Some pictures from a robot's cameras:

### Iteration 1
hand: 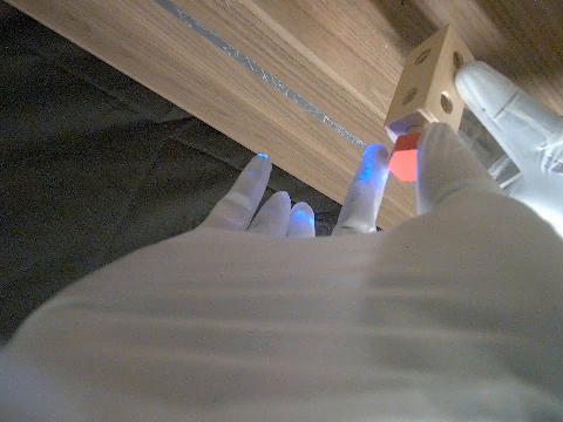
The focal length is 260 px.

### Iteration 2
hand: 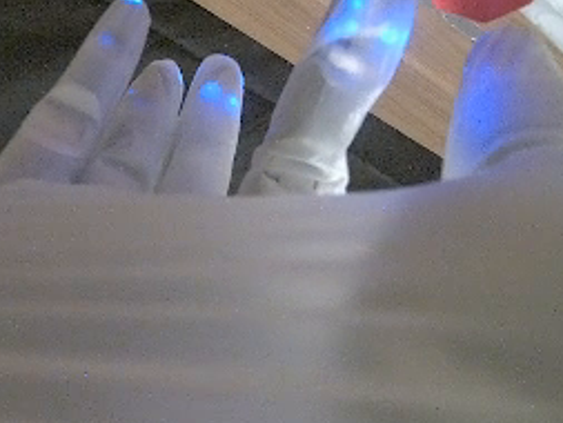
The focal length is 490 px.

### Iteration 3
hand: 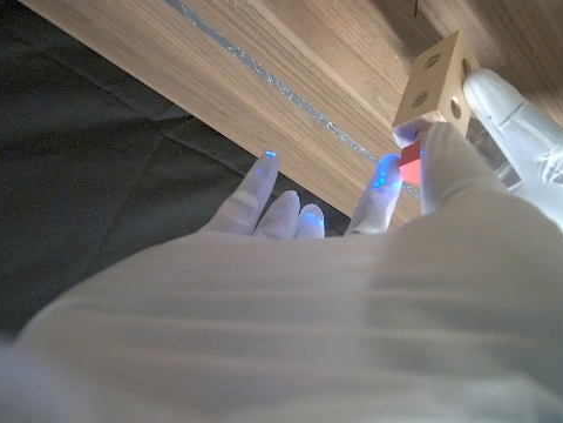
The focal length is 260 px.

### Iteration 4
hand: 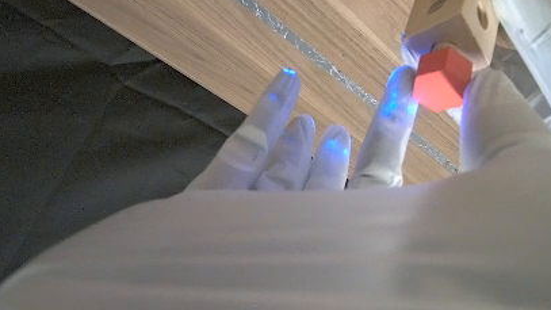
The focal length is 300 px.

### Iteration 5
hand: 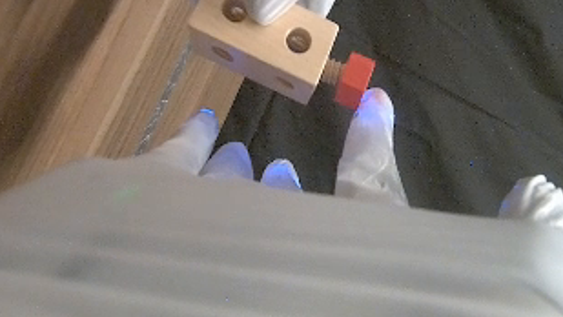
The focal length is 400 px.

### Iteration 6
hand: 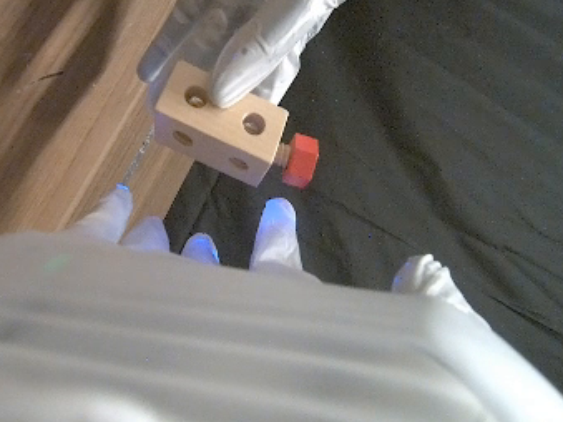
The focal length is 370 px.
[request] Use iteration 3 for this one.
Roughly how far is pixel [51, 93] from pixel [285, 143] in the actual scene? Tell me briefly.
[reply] About 39.9 cm, straight-line.
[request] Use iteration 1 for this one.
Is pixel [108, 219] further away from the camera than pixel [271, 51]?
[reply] yes
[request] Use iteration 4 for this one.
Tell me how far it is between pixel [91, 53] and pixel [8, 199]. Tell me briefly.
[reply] Around 21.5 cm.
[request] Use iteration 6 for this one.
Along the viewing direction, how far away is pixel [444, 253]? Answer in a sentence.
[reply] I'd estimate 74.8 cm.
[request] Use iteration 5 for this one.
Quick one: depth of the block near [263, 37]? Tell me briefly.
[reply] Around 17.2 cm.
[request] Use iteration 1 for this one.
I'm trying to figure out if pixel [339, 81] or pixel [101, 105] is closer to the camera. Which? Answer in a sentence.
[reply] The closer one is pixel [339, 81].
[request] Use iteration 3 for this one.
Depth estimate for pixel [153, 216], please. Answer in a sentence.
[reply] It's roughly 53.5 cm from the lens.
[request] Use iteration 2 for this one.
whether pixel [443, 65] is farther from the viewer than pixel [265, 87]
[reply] no
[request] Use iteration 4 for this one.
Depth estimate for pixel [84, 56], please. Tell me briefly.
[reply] Maybe 51.2 cm.
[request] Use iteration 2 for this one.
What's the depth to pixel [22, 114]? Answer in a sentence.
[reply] Pixel [22, 114] sits about 49.4 cm away.
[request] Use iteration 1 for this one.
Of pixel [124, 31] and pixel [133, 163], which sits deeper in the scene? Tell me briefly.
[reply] Farther: pixel [133, 163]
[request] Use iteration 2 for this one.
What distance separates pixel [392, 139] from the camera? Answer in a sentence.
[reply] I'd estimate 72.2 cm.
